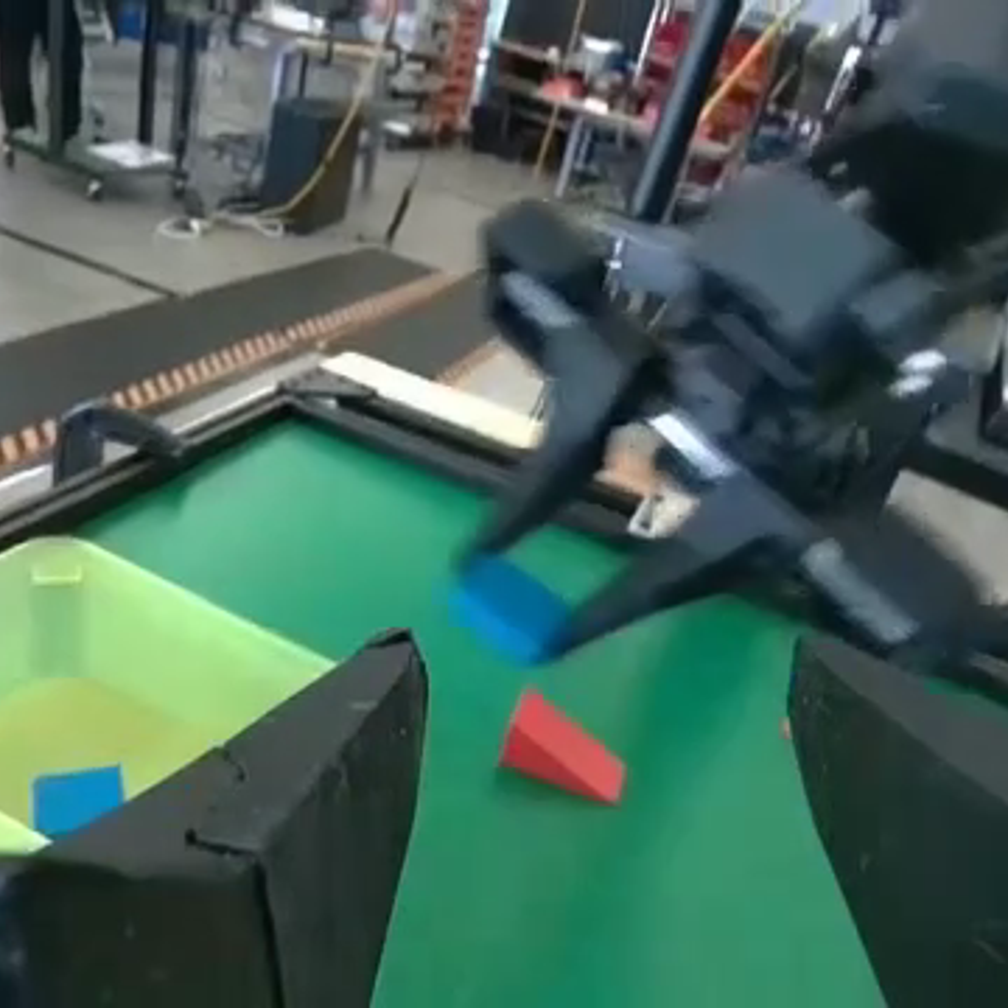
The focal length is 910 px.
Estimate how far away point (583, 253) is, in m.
0.28
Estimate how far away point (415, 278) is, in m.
4.07
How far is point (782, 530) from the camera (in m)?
0.25
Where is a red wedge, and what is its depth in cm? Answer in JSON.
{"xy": [564, 754], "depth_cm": 42.8}
